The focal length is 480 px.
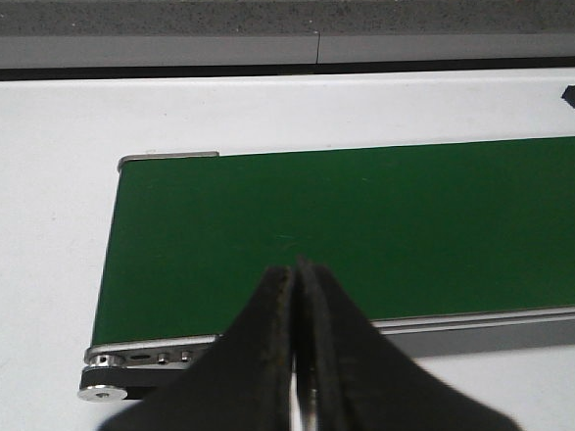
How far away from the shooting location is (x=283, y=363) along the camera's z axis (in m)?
0.082

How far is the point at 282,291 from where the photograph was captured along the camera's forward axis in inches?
4.11

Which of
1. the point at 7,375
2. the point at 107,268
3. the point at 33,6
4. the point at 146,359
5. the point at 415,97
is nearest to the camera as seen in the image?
the point at 146,359

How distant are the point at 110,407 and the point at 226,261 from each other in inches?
5.07

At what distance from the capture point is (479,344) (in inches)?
14.36

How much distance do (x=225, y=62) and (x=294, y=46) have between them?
8.1 cm

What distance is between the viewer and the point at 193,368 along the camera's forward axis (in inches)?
2.95

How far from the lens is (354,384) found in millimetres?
70

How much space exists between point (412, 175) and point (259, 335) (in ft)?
1.042

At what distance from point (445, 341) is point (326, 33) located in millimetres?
334

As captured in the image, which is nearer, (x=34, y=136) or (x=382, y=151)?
(x=382, y=151)

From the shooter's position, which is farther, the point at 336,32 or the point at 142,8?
the point at 336,32

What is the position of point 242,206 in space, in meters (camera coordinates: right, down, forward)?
(-0.034, -0.007, 0.361)

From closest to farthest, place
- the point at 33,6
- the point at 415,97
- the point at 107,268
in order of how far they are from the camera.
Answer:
the point at 107,268 < the point at 33,6 < the point at 415,97

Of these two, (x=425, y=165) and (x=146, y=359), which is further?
(x=425, y=165)

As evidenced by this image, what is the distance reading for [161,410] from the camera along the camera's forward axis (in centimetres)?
6.3

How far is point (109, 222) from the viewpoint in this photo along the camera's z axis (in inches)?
16.93

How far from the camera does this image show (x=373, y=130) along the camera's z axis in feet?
1.656

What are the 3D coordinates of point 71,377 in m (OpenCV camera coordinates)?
(-0.154, 0.115, 0.354)

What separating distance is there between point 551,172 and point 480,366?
0.535 feet

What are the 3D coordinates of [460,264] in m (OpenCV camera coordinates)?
(0.120, 0.034, 0.334)

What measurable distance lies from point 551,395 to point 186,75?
18.27 inches

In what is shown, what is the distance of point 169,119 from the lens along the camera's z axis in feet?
1.663
